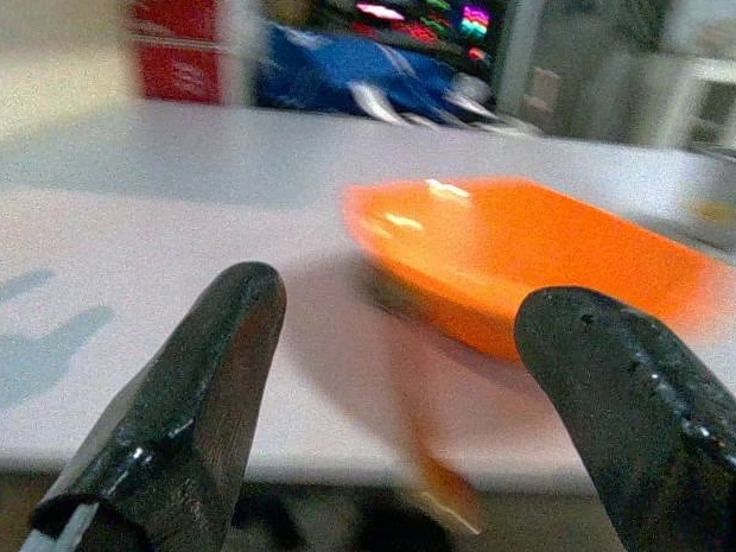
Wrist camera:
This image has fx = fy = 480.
Question: Which is closer to the camera if you compare the surface at (x=672, y=467) and the orange handle at pixel (x=427, y=437)? Answer in a sentence.
Answer: Between the surface at (x=672, y=467) and the orange handle at pixel (x=427, y=437), the lens is nearest to the surface at (x=672, y=467).

Question: Which is closer to the camera if you compare the surface at (x=629, y=356) and the surface at (x=372, y=431)? Answer in a sentence.
Answer: Between the surface at (x=629, y=356) and the surface at (x=372, y=431), the lens is nearest to the surface at (x=629, y=356).

Question: Which is closer to the camera if you compare the surface at (x=215, y=18) and the surface at (x=362, y=419)? Answer in a sentence.
Answer: Between the surface at (x=215, y=18) and the surface at (x=362, y=419), the lens is nearest to the surface at (x=362, y=419).

Question: Which is closer to the camera if you compare the surface at (x=261, y=353) and the surface at (x=100, y=360)? Answer in a sentence.
Answer: Between the surface at (x=261, y=353) and the surface at (x=100, y=360), the lens is nearest to the surface at (x=261, y=353).

Question: What's the distance between the surface at (x=100, y=360) and the surface at (x=372, y=431)? No need to be exact. Answer in a sentence.
Answer: The straight-line distance between the surface at (x=100, y=360) and the surface at (x=372, y=431) is 14 centimeters.

Question: Estimate how far the surface at (x=629, y=356) lies from the orange handle at pixel (x=427, y=437) in the physical scene. No need to be exact. Answer in a sentence.
Answer: The orange handle at pixel (x=427, y=437) and the surface at (x=629, y=356) sit about 15 centimeters from each other.

